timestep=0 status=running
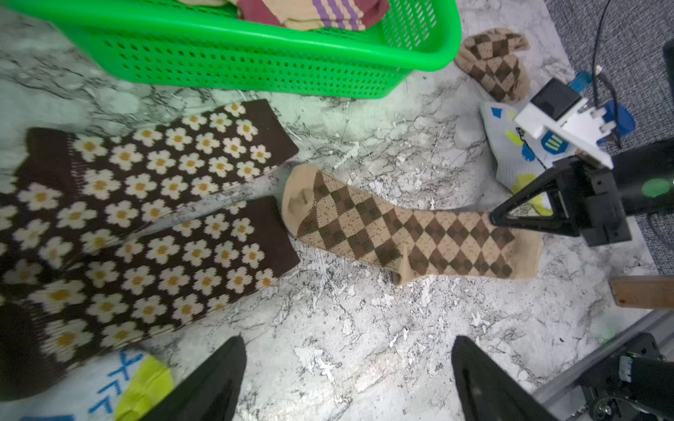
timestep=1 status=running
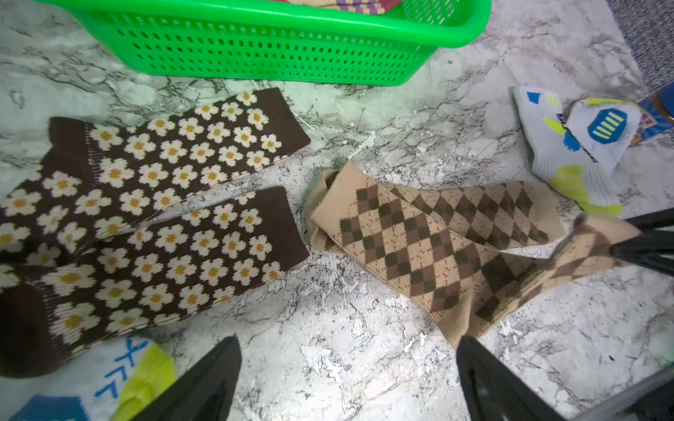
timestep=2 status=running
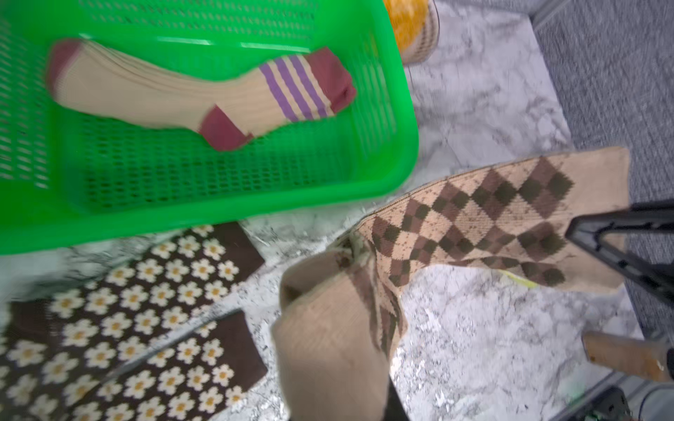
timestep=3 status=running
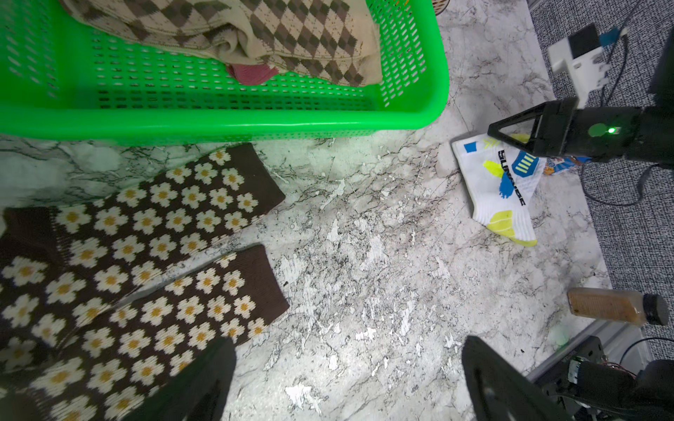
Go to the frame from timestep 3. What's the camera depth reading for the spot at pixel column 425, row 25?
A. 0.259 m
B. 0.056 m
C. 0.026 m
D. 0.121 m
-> A. 0.259 m
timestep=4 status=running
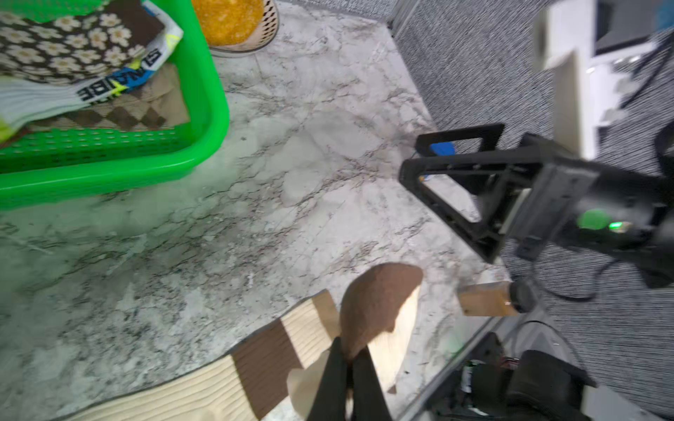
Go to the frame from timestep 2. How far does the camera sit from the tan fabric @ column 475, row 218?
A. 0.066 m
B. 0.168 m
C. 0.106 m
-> B. 0.168 m
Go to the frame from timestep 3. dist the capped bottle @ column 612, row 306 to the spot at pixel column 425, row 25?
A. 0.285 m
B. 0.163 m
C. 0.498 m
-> C. 0.498 m
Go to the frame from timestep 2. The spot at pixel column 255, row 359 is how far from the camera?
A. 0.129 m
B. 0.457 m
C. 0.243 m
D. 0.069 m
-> C. 0.243 m
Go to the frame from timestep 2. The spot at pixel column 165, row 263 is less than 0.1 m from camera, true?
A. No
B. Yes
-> A. No
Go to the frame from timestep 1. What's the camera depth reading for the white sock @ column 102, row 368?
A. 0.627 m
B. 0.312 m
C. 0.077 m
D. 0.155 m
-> D. 0.155 m
